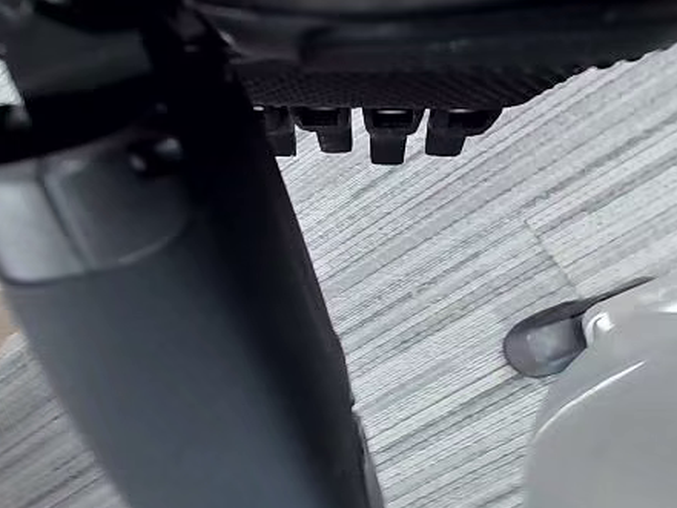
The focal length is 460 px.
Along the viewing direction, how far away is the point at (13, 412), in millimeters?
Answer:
About 838 millimeters.
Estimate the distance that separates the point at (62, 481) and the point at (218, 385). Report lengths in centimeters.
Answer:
Around 92.1 centimeters.
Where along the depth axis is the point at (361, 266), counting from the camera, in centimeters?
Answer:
Estimated at 64.1 centimeters.
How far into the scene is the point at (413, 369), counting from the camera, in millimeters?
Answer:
That's 617 millimeters.
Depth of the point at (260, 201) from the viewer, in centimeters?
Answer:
The depth is 6.2 centimeters.
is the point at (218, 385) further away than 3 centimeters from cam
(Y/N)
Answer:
Y
